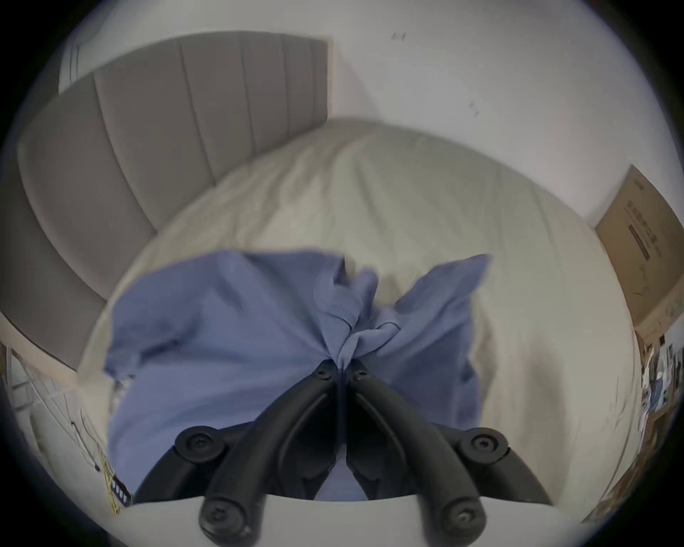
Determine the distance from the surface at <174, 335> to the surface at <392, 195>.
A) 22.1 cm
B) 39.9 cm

B) 39.9 cm

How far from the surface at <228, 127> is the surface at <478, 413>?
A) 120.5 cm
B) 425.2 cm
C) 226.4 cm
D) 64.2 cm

D) 64.2 cm

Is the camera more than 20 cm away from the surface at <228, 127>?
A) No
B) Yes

B) Yes

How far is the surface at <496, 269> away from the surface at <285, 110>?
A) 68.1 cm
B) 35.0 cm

A) 68.1 cm

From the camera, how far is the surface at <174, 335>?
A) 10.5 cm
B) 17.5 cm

B) 17.5 cm

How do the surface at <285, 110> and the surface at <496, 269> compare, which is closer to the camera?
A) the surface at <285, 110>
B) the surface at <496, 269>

B) the surface at <496, 269>

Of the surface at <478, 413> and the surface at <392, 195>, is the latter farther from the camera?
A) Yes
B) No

A) Yes

